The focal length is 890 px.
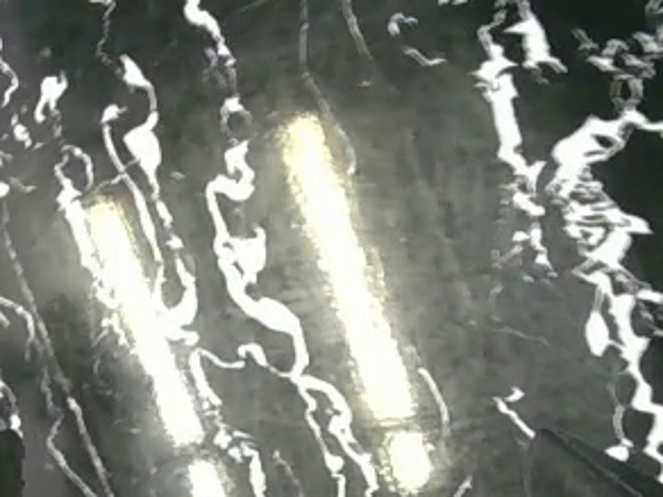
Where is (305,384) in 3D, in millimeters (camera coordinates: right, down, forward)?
(-11, 58, 374)

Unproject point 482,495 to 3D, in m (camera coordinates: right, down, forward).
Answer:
(0.062, 0.102, 0.361)

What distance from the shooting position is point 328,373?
0.369 metres

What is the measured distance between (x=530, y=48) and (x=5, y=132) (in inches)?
8.87

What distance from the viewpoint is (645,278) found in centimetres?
31.4

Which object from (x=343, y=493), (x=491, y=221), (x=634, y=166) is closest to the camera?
(x=634, y=166)

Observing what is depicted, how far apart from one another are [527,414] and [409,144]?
0.113 meters

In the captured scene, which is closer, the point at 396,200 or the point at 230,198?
the point at 396,200

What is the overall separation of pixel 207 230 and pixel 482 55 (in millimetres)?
130

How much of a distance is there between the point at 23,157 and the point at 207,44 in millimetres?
106

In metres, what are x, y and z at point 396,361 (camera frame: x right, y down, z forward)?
(0.026, 0.046, 0.356)

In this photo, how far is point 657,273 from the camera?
0.313 metres

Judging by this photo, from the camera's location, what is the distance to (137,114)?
0.364 metres

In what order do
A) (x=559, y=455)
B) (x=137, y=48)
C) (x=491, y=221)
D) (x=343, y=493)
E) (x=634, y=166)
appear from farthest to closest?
1. (x=343, y=493)
2. (x=137, y=48)
3. (x=491, y=221)
4. (x=634, y=166)
5. (x=559, y=455)

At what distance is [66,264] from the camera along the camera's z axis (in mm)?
399

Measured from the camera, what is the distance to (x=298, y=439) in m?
0.383

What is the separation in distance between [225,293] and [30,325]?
0.110 m

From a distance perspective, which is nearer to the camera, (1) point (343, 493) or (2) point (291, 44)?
(2) point (291, 44)

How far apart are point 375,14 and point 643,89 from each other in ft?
0.307

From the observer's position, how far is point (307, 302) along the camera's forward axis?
1.189ft

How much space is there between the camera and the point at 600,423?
13.18 inches

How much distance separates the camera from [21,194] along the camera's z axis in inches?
15.56

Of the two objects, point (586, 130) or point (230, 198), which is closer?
point (586, 130)
